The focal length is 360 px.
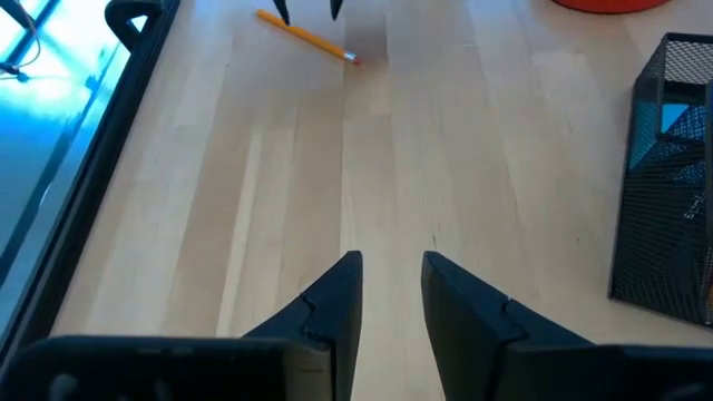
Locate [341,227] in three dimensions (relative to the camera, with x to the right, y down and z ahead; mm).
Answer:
(-15, 19, 298)

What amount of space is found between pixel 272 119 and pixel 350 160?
10.2 cm

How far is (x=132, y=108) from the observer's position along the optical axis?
40.5 cm

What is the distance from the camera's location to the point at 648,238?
243 mm

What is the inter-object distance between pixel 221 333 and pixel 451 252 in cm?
18.5

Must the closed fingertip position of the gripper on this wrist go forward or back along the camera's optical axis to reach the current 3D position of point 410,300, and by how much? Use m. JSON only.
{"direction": "forward", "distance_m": 0.152}

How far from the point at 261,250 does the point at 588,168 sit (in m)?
0.27

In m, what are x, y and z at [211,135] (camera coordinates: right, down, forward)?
(-0.154, -0.072, 0.373)

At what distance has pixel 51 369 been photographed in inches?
1.36

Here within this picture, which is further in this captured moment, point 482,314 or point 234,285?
point 234,285

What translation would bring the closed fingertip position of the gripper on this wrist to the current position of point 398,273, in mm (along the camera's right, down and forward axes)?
(19, 33, 163)

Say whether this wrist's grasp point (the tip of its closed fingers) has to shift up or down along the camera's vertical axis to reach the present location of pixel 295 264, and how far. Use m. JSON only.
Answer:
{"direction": "down", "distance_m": 0.029}

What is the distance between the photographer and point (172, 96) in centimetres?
41.2

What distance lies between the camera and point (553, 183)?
28.7 cm

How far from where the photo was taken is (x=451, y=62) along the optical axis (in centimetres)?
36.6

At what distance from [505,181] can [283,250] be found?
7.50 inches

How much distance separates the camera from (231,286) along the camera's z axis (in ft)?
0.95

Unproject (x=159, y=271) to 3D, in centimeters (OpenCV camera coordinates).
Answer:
(-17.0, 5.7, 30.6)

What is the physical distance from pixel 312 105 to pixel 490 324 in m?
0.34

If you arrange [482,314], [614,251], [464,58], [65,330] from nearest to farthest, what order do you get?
[482,314] → [614,251] → [65,330] → [464,58]

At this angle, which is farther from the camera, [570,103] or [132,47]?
[132,47]

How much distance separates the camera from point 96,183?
35.2cm

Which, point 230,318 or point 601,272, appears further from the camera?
point 230,318

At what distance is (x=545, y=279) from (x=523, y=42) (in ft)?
0.81

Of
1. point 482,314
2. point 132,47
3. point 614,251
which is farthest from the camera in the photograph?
point 132,47

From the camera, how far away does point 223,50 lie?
0.44m

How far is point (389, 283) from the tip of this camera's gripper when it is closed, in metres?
0.17
